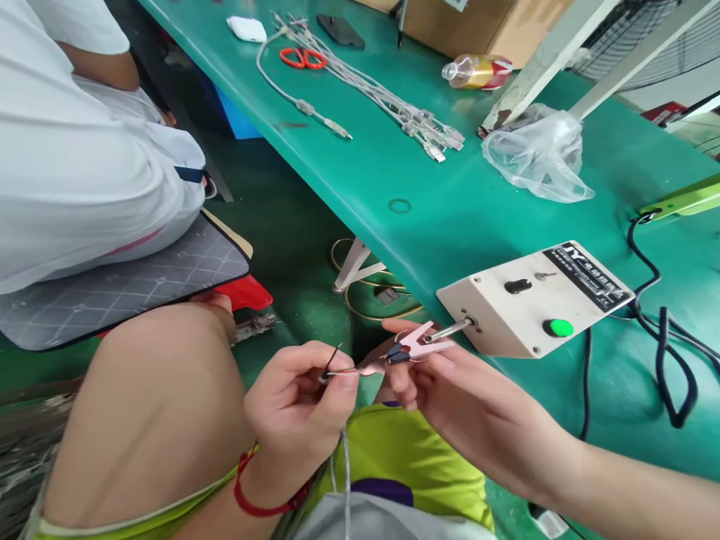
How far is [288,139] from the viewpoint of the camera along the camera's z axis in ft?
1.06

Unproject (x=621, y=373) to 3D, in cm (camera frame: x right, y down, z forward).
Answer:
(28.4, 14.9, 23.6)

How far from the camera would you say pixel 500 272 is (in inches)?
7.63

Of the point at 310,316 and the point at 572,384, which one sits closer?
the point at 572,384

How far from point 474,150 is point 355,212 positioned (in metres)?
0.31

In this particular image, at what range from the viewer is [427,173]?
34.3 centimetres

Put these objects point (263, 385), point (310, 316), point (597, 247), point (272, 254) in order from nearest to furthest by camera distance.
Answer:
point (263, 385) → point (597, 247) → point (310, 316) → point (272, 254)

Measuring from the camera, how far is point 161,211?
38.8 cm

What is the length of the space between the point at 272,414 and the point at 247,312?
80.4cm

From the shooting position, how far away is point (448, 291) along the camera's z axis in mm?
217

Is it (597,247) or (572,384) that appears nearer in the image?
(572,384)

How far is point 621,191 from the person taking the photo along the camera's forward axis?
45.8 centimetres

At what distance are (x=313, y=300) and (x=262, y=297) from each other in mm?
198

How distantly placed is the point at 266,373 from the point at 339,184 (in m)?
0.27

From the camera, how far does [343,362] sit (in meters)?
0.16

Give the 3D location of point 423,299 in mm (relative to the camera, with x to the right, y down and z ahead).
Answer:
(66, 41, 237)

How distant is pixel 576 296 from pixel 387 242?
18.9cm

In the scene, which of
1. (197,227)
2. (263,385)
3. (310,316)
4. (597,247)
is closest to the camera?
(263,385)

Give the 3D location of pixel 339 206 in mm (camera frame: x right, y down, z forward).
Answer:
(-23, -101, 279)

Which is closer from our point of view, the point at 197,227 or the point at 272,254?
the point at 197,227

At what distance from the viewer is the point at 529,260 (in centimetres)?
20.7

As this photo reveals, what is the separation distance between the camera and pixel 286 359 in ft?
0.52

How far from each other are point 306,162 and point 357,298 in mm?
885
